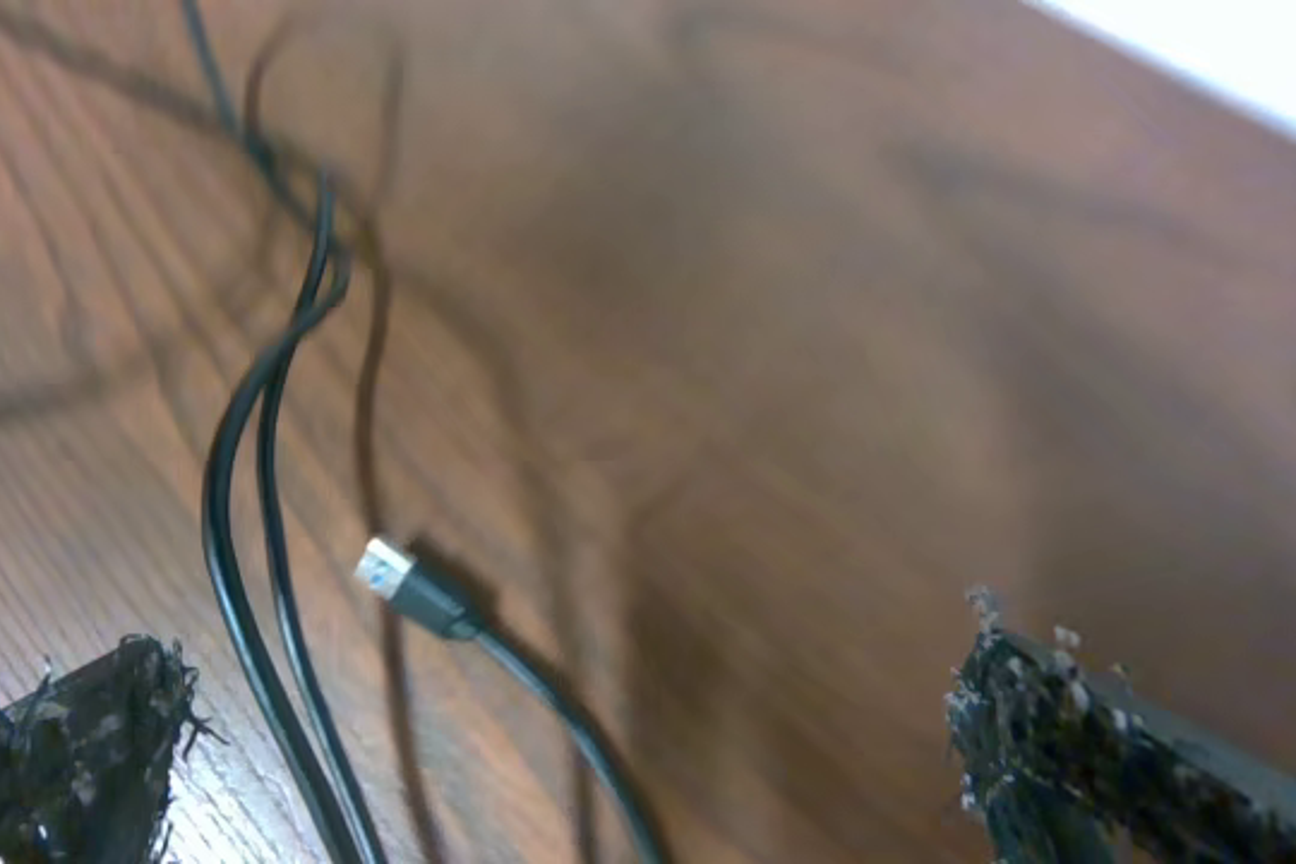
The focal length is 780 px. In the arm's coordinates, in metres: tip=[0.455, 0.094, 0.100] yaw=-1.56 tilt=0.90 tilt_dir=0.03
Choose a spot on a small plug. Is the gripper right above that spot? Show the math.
Small plug: at (426, 598)
Spot straight below the gripper: (557, 770)
Gap right in the image ≈ -0.035 m
Gap up in the image ≈ 0.041 m
Image right, in the arm's axes = (cos(yaw), sin(yaw)) = (cos(-1.56), sin(-1.56)) = (0.011, -1.000)
Image up, in the arm's axes = (-sin(yaw), cos(yaw)) = (1.000, 0.011)
Move = gap right × image right + gap up × image up = -0.035 × (0.011, -1.000) + 0.041 × (1.000, 0.011) = (0.041, 0.035) m
Goal = tip + move = (0.455, 0.094) + (0.041, 0.035) = (0.496, 0.129) m
Length of the move = √(0.041² + 0.035²) = 0.054 m
Lined up (within 0.02 m)? 0.054 ≥ 0.02, so no
